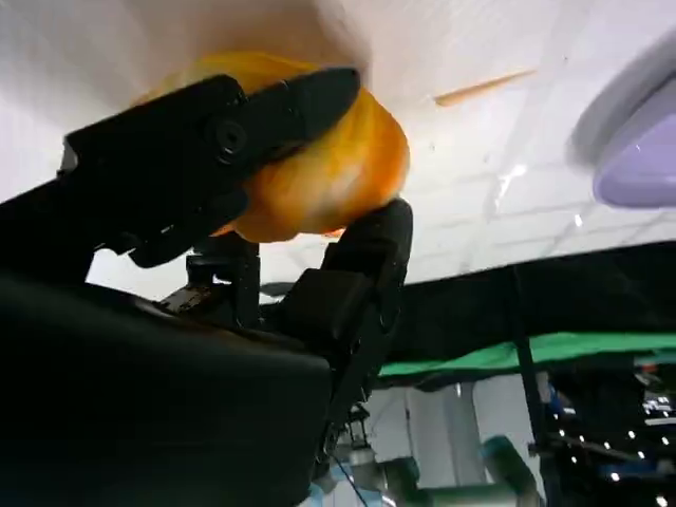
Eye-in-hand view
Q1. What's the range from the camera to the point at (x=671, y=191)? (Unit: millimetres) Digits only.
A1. 277

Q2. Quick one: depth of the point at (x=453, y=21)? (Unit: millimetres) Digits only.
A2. 157

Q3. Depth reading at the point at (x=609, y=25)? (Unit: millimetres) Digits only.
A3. 160

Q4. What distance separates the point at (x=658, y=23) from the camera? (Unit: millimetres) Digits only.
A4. 160

